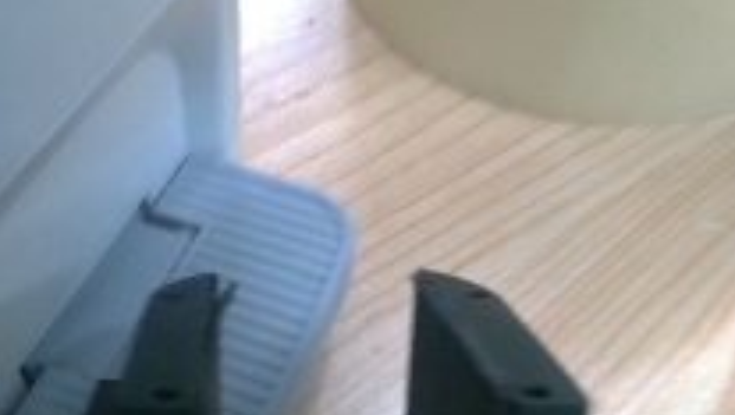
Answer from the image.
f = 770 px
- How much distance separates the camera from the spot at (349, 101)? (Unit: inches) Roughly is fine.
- Roughly 8 inches from the viewpoint.
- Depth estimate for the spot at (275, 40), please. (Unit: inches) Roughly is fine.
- Roughly 9 inches from the viewpoint.
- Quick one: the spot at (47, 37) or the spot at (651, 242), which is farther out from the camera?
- The more distant is the spot at (651, 242).
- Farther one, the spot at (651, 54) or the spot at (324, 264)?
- It would be the spot at (651, 54).
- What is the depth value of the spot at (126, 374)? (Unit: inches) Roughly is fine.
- 3 inches.
